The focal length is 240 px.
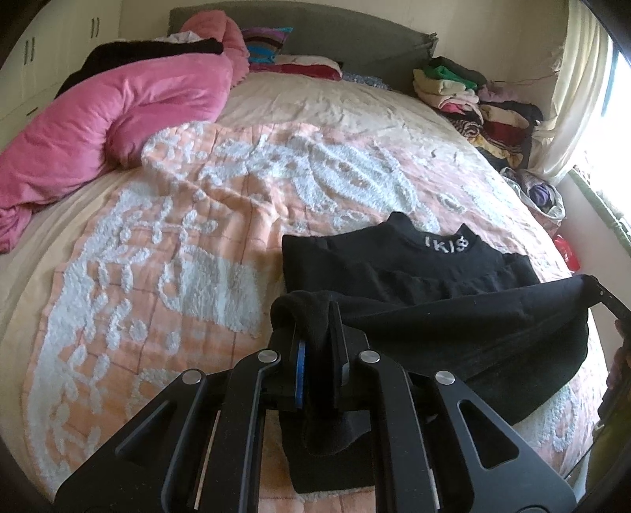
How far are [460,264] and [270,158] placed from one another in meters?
0.33

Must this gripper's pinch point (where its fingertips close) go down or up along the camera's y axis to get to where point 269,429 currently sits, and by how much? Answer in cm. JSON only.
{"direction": "down", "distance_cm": 8.7}

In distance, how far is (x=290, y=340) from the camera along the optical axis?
3.52 inches

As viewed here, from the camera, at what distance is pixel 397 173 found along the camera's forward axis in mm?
420

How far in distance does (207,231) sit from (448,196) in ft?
1.39

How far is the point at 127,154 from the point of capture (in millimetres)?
308

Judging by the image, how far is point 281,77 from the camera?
1.06 m

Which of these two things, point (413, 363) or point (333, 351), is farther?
point (413, 363)

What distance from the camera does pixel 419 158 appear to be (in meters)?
0.53

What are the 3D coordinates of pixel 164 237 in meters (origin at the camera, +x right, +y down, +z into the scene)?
(-0.161, -0.015, 0.224)

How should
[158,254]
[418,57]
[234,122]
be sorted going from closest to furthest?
[158,254]
[234,122]
[418,57]

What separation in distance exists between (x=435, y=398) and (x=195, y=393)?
0.230 ft

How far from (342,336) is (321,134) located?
0.50 m

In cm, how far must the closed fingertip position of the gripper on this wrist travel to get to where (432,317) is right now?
8.4

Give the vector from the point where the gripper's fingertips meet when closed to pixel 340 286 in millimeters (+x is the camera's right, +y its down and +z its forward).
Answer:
(22, -5, 74)

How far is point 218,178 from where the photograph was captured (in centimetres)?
31.3

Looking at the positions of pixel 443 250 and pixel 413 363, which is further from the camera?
pixel 443 250

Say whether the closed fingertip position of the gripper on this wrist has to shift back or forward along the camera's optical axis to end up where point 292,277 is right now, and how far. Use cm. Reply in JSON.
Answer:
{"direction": "forward", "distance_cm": 7.2}

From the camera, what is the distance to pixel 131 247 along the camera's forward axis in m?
0.21

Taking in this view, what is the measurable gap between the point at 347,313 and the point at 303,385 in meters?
0.10

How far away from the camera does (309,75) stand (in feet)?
3.97

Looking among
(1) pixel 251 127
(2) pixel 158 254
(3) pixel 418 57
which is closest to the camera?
(2) pixel 158 254

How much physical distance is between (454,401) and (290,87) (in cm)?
114.9

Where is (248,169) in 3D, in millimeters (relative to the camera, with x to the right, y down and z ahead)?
(-100, -123, 342)

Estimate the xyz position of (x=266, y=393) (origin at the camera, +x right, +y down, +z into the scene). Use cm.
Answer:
(-1.4, 4.2, 6.3)

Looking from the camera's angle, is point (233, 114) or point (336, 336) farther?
point (233, 114)

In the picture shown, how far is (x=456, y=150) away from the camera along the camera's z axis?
0.70 metres
